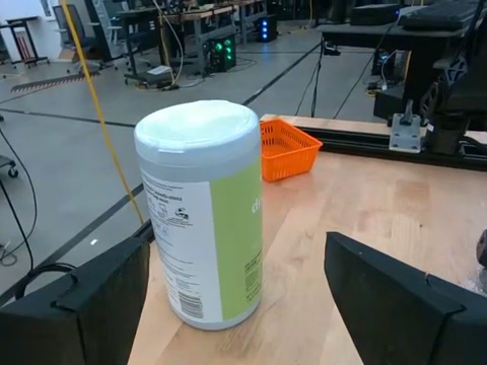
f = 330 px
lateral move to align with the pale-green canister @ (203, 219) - left by 0.5 inches
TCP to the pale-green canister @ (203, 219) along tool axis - 5.7 inches
